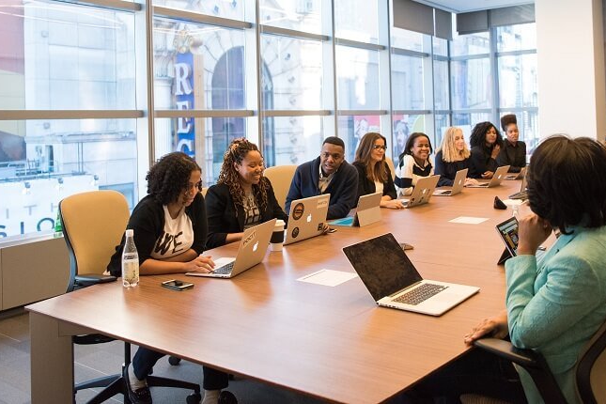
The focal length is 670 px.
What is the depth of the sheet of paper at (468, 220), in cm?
410.2
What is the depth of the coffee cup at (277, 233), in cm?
323.0
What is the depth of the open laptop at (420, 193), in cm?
485.9
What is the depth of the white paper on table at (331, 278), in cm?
269.3
